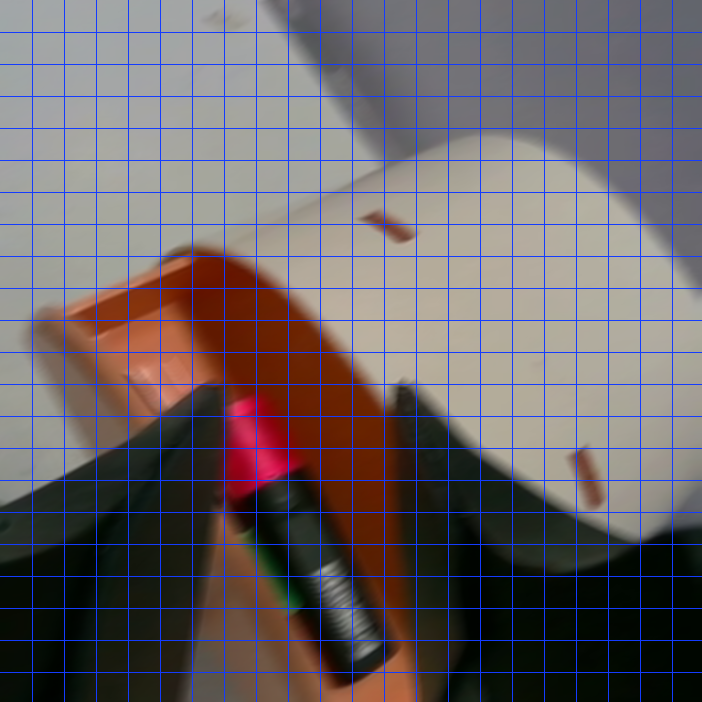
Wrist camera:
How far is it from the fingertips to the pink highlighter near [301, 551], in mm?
118 mm
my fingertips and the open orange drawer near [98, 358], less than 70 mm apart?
no
